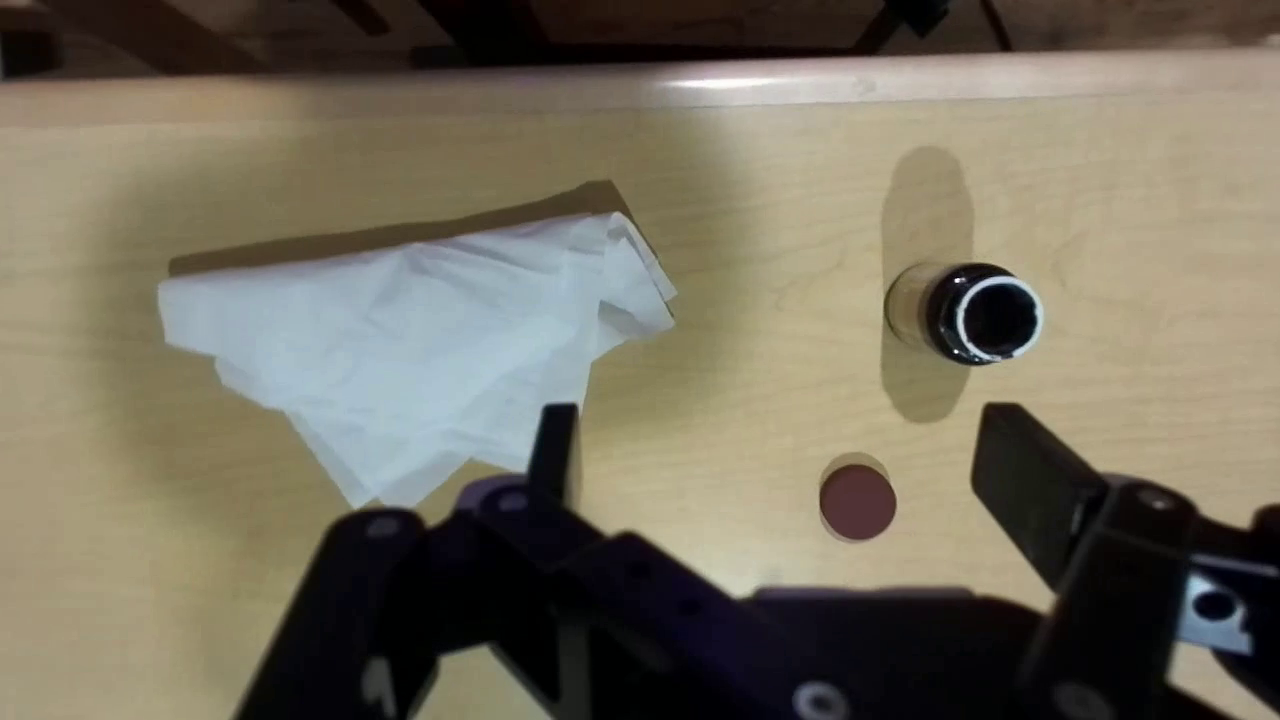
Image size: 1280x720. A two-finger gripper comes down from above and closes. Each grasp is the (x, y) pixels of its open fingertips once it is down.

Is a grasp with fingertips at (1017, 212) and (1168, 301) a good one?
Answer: No

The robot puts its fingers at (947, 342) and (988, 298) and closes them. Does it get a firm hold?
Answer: No

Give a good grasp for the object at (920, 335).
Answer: [[944, 382], [978, 239]]

